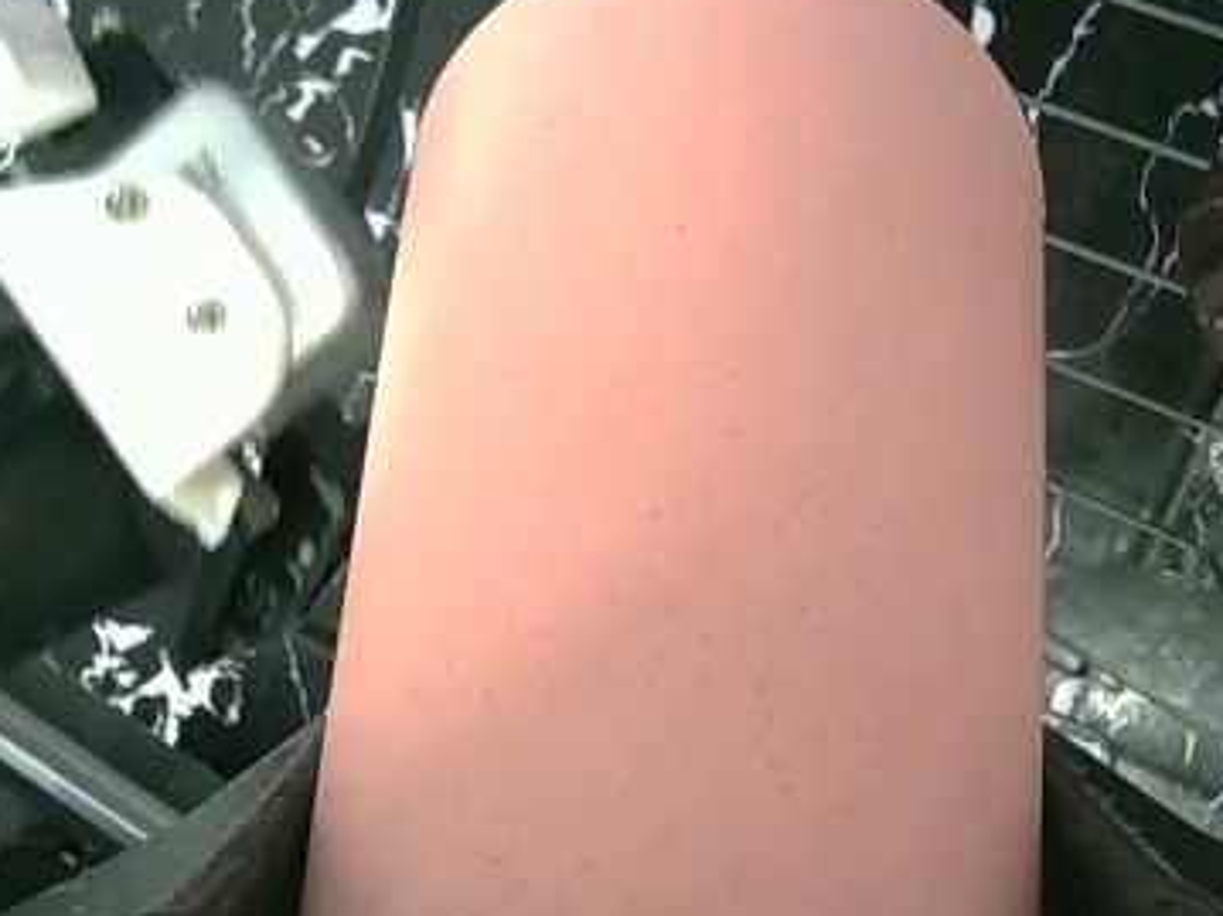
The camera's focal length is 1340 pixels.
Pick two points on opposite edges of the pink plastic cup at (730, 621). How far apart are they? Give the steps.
Physical size: about 6.6 cm
Endpoints: (341, 617), (1043, 625)
Apparent size = sqrt((1043 - 341)^2 + (625 - 617)^2) = 702 px
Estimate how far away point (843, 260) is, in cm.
12.4
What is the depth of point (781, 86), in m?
0.13
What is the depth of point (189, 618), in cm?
27.2
